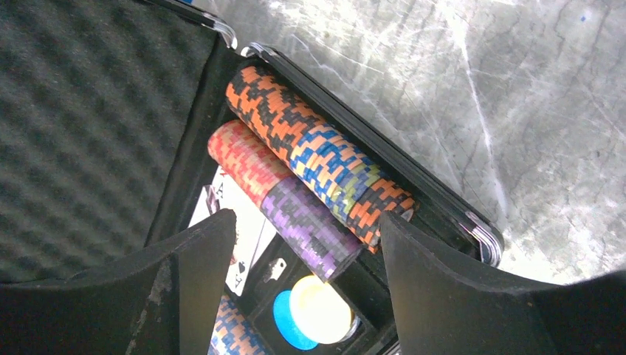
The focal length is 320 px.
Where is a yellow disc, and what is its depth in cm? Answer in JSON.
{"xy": [322, 314], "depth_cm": 23.0}
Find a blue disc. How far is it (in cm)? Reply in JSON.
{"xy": [292, 334], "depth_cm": 26.3}
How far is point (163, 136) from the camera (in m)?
0.265
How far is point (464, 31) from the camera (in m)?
0.177
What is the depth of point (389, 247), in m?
0.129
